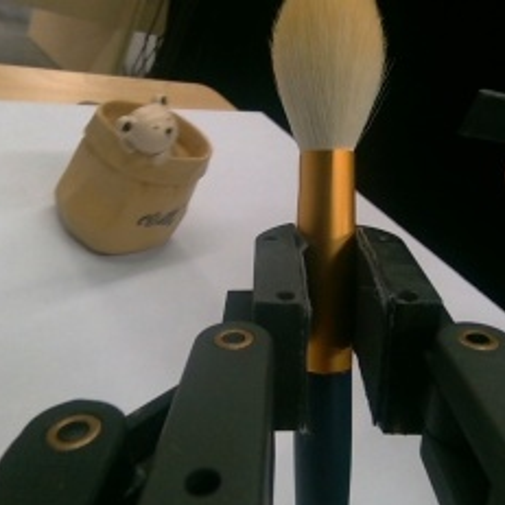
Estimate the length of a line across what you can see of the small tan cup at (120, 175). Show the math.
Actual span ≈ 7.6 cm
Edges: (76, 153), (187, 209)
Span in the image = sqrt((187 - 76)^2 + (209 - 153)^2) = 124 px
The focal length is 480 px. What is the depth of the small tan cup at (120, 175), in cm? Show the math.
Distance = focal length * actual span / span in the image = 480 * 7.6 / 124 = 29.4 cm
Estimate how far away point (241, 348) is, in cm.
6.8
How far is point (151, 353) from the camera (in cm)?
26.6
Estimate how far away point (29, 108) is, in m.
0.39
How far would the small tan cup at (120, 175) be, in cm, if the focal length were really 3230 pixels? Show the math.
Distance = focal length * actual span / span in the image = 3230 * 7.6 / 124 = 198.0 cm
